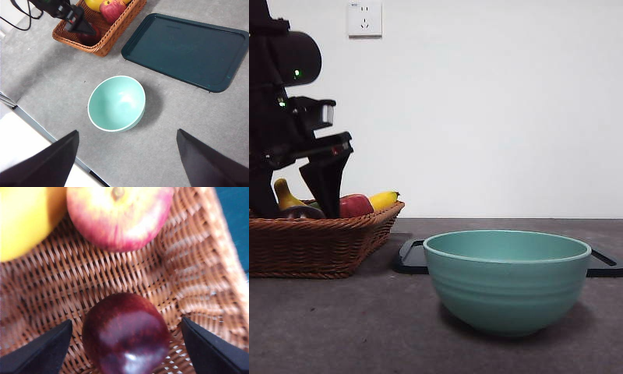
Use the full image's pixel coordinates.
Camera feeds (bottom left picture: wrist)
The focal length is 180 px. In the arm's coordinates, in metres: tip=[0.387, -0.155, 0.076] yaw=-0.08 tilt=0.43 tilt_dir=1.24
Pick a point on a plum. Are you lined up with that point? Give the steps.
Plum: at (126, 333)
Going straight down, the gripper lands at: (128, 323)
Offset right in the image ≈ -0.004 m
Offset up in the image ≈ -0.003 m
Image right, in the arm's axes = (cos(yaw), sin(yaw)) = (cos(-0.08), sin(-0.08)) = (0.997, -0.080)
Image up, in the arm's axes = (-sin(yaw), cos(yaw)) = (0.080, 0.997)
Move = offset right · image right + offset up · image up = -0.004 · (0.997, -0.080) + (-0.003) · (0.080, 0.997) = (-0.004, -0.003) m
Goal = tip + move = (0.387, -0.155) + (-0.004, -0.003) = (0.383, -0.158) m
Distance to move = √((-0.004)² + (-0.003)²) = 0.005 m
Lined up (within 0.02 m)? 0.005 < 0.02, so yes
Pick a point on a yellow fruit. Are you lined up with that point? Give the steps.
Yellow fruit: at (23, 220)
Going straight down, the gripper lands at: (128, 323)
Offset right in the image ≈ -0.065 m
Offset up in the image ≈ 0.064 m
Image right, in the arm's axes = (cos(yaw), sin(yaw)) = (cos(-0.08), sin(-0.08)) = (0.997, -0.080)
Image up, in the arm's axes = (-sin(yaw), cos(yaw)) = (0.080, 0.997)
Move = offset right · image right + offset up · image up = -0.065 · (0.997, -0.080) + 0.064 · (0.080, 0.997) = (-0.060, 0.069) m
Goal = tip + move = (0.387, -0.155) + (-0.060, 0.069) = (0.327, -0.086) m
Distance to move = √((-0.060)² + 0.069²) = 0.091 m
Lined up (within 0.02 m)? 0.091 ≥ 0.02, so no
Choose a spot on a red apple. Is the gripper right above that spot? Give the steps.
Red apple: at (119, 216)
Going straight down, the gripper lands at: (128, 323)
Offset right in the image ≈ -0.009 m
Offset up in the image ≈ 0.064 m
Image right, in the arm's axes = (cos(yaw), sin(yaw)) = (cos(-0.08), sin(-0.08)) = (0.997, -0.080)
Image up, in the arm's axes = (-sin(yaw), cos(yaw)) = (0.080, 0.997)
Move = offset right · image right + offset up · image up = -0.009 · (0.997, -0.080) + 0.064 · (0.080, 0.997) = (-0.004, 0.065) m
Goal = tip + move = (0.387, -0.155) + (-0.004, 0.065) = (0.383, -0.090) m
Distance to move = √((-0.004)² + 0.065²) = 0.065 m
Lined up (within 0.02 m)? 0.065 ≥ 0.02, so no
